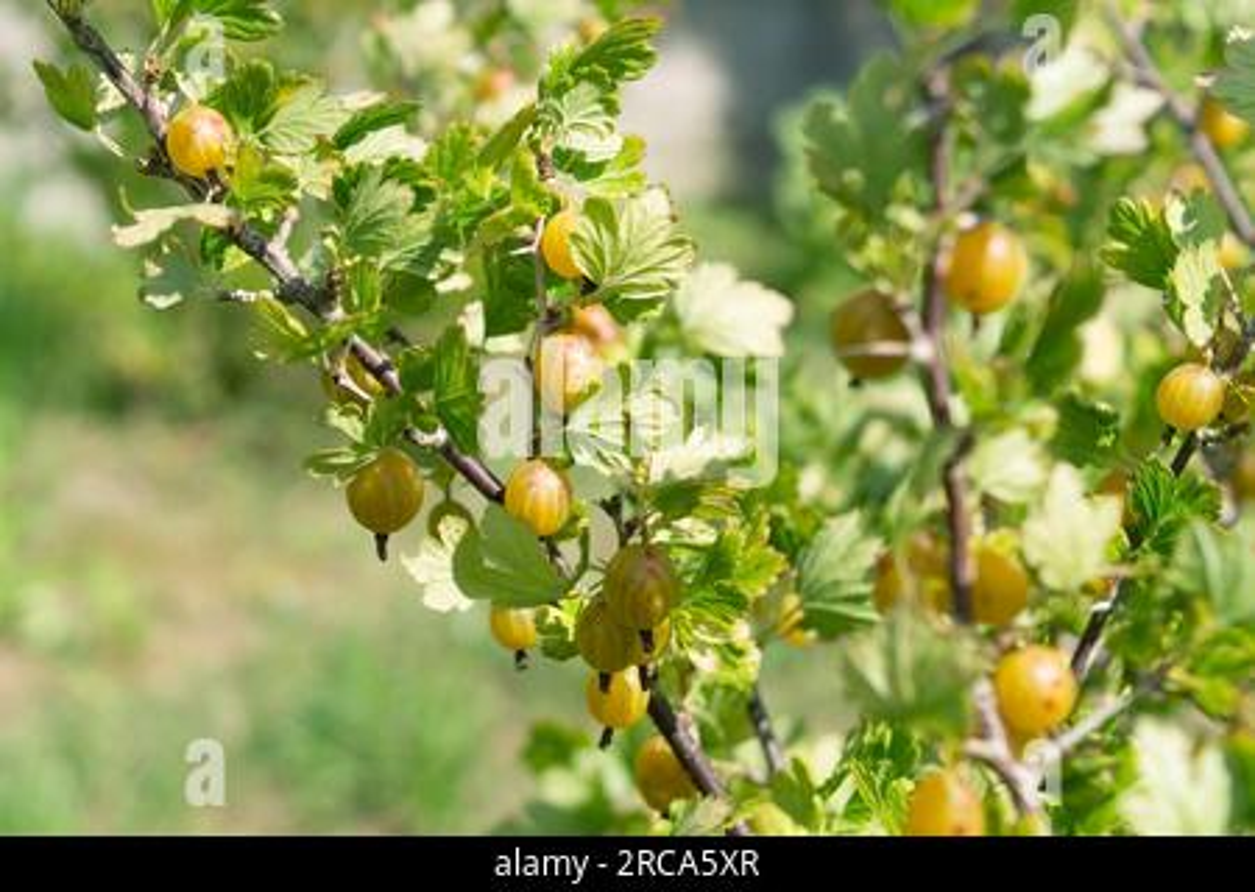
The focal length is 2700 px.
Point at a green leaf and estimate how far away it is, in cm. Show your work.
Pixel: (865, 140)
Edges: (846, 207), (891, 57)
Apparent size = √((891 - 846)² + (207 - 57)²) = 157 px
True size ≈ 3.4 cm
Depth = focal length · true size / apparent size = 2700 · 3.4 / 157 = 58.5 cm
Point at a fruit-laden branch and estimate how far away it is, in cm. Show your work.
Pixel: (938, 349)
Edges: (932, 76), (960, 617)
Apparent size = √((960 - 932)² + (617 - 76)²) = 542 px
True size ≈ 11.4 cm
Depth = focal length · true size / apparent size = 2700 · 11.4 / 542 = 56.8 cm
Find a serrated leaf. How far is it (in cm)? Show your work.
Pixel: (910, 675)
Edges: (846, 645), (969, 703)
Apparent size = √((969 - 846)² + (703 - 645)²) = 136 px
True size ≈ 2.7 cm
Depth = focal length · true size / apparent size = 2700 · 2.7 / 136 = 53.6 cm
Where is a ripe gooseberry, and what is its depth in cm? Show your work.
Pixel: (386, 494)
Edges: (380, 558), (397, 450)
Apparent size = √((397 - 380)² + (558 - 450)²) = 109 px
True size ≈ 2.7 cm
Depth = focal length · true size / apparent size = 2700 · 2.7 / 109 = 66.9 cm
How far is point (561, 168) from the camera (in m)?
0.69
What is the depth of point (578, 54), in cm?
66.3
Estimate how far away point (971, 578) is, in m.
0.58
